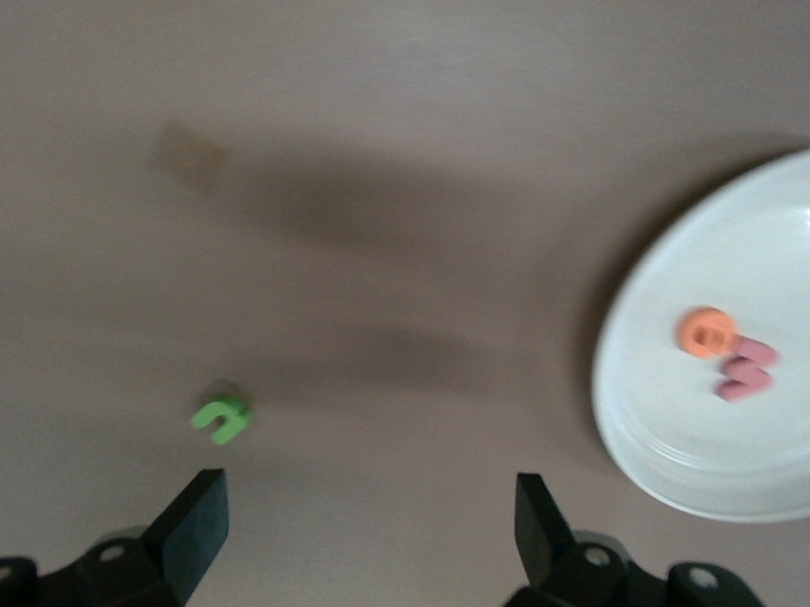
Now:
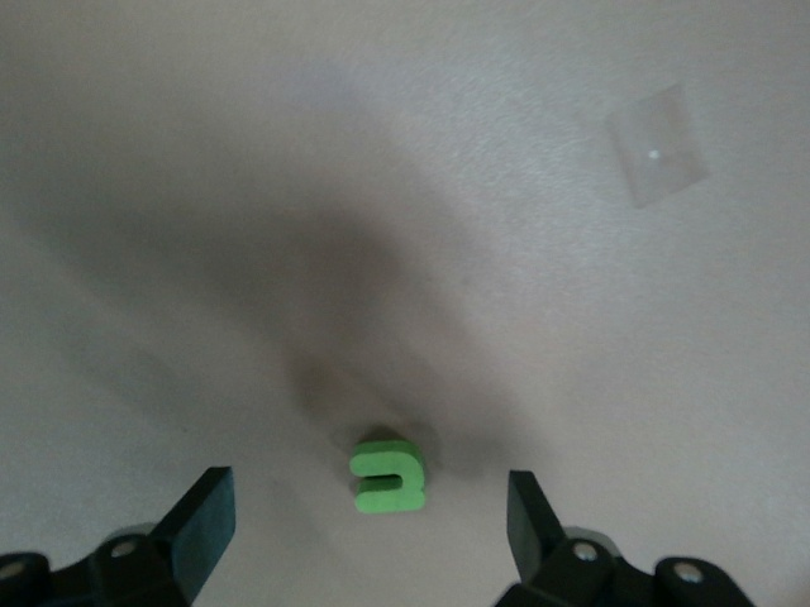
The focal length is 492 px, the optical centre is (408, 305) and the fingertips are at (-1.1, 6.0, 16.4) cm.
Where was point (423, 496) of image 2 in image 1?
[245, 418]
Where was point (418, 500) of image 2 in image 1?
[244, 422]
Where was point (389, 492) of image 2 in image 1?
[225, 426]
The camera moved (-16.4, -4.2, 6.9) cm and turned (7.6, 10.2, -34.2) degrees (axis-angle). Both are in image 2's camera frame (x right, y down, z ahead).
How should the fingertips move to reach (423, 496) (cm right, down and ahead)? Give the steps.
Match in image 1: (245, 418)
Lens distortion: small
With the camera's turn undone = (245, 418) rotated by (-7.6, -10.2, 34.2) degrees = (78, 345)
Parallax in x = 78 - 423 = -345 px
Pixels from centre = 78 - 408 = -330 px
Depth = (focal length * move right - pixels from centre * move ahead) / parallax = (492 * (-16.4) - (-330) * 6.9) / (-345) = (-8068.8 - (-2277)) / (-345) = -5791.8 / (-345) = 16.8 cm
Right of the camera = (x - centre x) * depth / focal length = (423 - 408) * 16.8 / 492 = 0.5 cm
Down from the camera = (y - centre y) * depth / focal length = (496 - 305) * 16.8 / 492 = 6.5 cm
Offset = (right, down, depth) - fingertips = (0.5, 6.5, 16.8) - (-1.1, 6.0, 16.4) = (1.6, 0.5, 0.4) cm
If I closed now, would that point be between the fingertips? yes
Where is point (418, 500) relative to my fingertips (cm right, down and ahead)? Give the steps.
Match in image 1: (244, 422)
Lens distortion: small
With the camera's turn undone = (244, 422) rotated by (-7.6, -10.2, 34.2) degrees = (74, 348)
Parallax in x = 74 - 418 = -344 px
Pixels from centre = 74 - 408 = -334 px
Depth = (focal length * move right - pixels from centre * move ahead) / parallax = (492 * (-16.4) - (-334) * 6.9) / (-344) = (-8068.8 - (-2304.6)) / (-344) = -5764.2 / (-344) = 16.8 cm
Right of the camera = (x - centre x) * depth / focal length = (418 - 408) * 16.8 / 492 = 0.3 cm
Down from the camera = (y - centre y) * depth / focal length = (500 - 305) * 16.8 / 492 = 6.7 cm
Offset = (right, down, depth) - fingertips = (0.3, 6.7, 16.8) - (-1.1, 6.0, 16.4) = (1.4, 0.7, 0.4) cm
If I closed now, would that point be between the fingertips? yes
